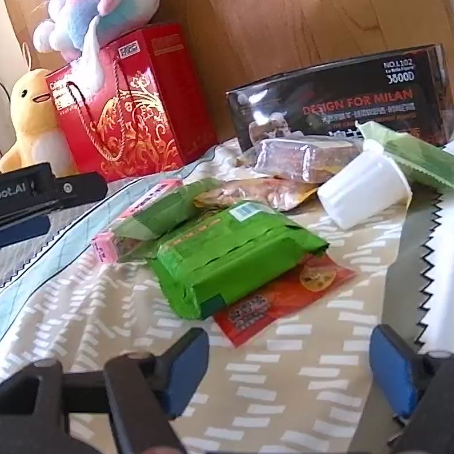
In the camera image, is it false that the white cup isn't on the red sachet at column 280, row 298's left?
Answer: no
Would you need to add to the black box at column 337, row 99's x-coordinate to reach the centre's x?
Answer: no
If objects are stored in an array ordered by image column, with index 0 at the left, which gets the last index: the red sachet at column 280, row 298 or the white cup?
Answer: the white cup
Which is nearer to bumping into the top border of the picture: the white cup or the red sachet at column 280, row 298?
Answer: the white cup
